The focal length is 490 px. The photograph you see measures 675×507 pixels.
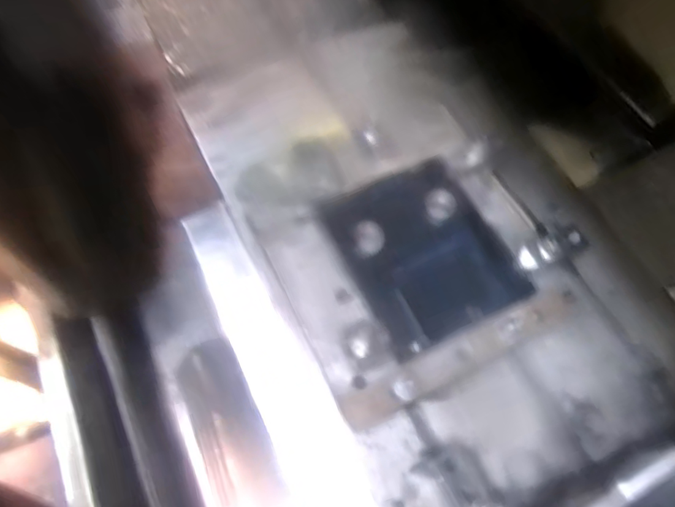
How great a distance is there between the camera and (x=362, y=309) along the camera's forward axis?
636 millimetres

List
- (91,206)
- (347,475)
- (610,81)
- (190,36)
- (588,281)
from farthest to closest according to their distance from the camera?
(610,81) → (91,206) → (190,36) → (347,475) → (588,281)

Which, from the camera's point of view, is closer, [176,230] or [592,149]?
[176,230]

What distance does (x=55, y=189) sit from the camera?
1.131 m

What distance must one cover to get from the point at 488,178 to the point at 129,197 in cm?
88.3

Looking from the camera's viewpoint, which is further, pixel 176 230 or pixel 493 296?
pixel 176 230

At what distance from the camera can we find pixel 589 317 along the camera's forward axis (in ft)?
2.153

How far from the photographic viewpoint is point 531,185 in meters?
0.728

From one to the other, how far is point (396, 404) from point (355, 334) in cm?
9.8

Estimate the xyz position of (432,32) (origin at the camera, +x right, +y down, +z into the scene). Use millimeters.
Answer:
(254, -588, 1301)

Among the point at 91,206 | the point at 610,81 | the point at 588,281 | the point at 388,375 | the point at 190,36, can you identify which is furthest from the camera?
the point at 610,81

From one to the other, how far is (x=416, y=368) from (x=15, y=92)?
3.381 ft

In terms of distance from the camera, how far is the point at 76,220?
120.4 centimetres

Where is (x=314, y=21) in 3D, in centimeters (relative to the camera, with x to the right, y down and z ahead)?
(-5.1, -51.0, 107.4)

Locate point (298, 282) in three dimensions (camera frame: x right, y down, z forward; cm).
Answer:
(-5.2, 3.9, 66.0)

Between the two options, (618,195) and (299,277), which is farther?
(618,195)

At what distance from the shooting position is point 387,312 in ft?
2.072

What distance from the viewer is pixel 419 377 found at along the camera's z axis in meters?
0.592

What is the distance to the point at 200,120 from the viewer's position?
919 millimetres

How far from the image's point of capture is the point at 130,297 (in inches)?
52.71

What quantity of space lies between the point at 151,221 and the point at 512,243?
0.926 meters

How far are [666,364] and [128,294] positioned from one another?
1.229 metres

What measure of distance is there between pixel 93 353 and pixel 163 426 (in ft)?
0.812
